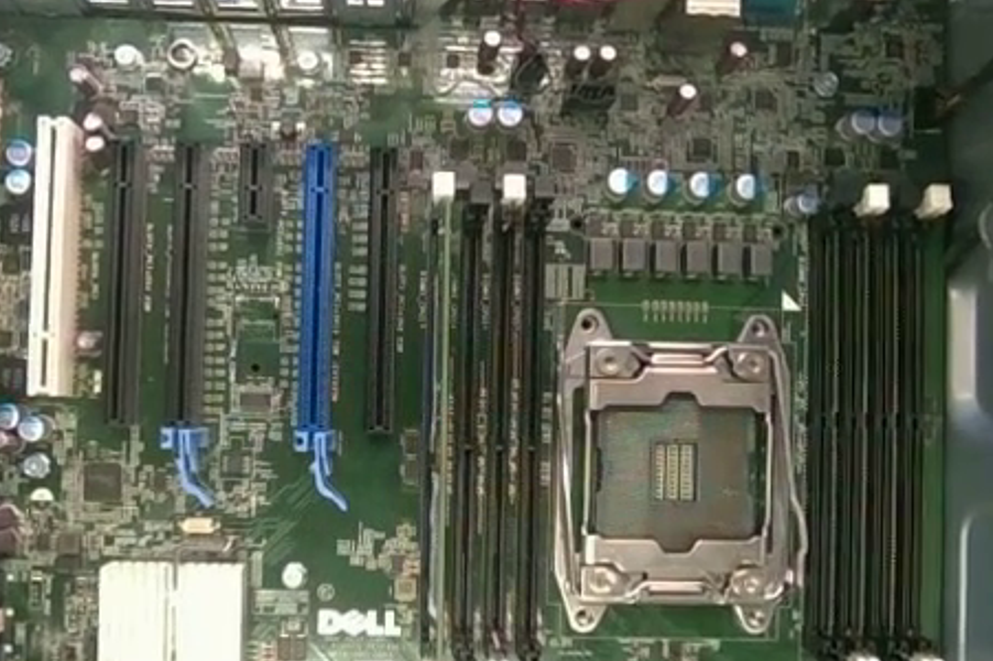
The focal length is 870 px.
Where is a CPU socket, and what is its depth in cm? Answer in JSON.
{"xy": [672, 477], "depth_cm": 28.2}
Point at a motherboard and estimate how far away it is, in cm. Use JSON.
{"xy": [452, 349], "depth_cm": 28.2}
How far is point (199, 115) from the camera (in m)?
0.28
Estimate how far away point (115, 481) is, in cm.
27.9
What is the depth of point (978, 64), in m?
0.27
